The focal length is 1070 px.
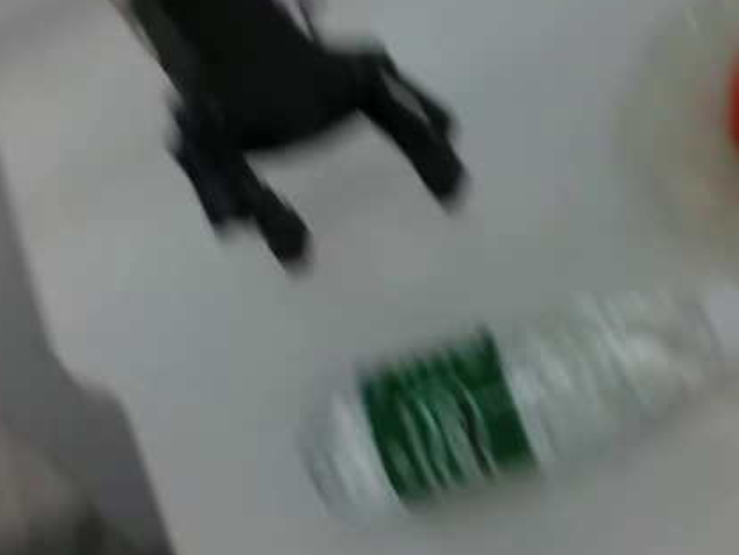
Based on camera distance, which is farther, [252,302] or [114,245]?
[114,245]

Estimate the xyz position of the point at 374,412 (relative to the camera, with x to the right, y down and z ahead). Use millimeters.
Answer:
(2, 51, 408)

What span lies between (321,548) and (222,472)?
7.0 cm

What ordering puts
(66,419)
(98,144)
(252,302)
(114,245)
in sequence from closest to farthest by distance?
(252,302) < (114,245) < (98,144) < (66,419)

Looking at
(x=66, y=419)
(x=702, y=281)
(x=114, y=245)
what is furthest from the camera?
(x=66, y=419)

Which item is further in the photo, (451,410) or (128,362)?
(128,362)

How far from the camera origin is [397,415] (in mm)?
405

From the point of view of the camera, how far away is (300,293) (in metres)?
0.56

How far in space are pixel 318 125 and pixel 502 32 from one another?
28.2 centimetres

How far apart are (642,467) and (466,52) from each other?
1.079 ft

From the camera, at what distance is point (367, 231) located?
1.875ft

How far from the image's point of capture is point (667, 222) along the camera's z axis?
499 mm

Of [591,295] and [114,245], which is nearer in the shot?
[591,295]

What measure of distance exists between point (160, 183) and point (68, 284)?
0.09 metres

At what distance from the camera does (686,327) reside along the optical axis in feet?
1.34

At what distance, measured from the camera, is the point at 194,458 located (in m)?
0.50

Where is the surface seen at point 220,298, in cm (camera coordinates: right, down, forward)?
(-7.8, 1.1, 57.3)

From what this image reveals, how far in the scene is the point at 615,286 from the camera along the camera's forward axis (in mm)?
483

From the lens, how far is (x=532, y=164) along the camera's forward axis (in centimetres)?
56.4

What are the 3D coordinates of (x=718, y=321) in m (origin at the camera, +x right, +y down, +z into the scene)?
(0.134, 0.017, 0.406)

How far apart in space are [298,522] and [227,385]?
0.311 ft

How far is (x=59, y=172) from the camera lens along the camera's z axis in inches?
28.31

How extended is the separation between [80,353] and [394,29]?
0.29 meters
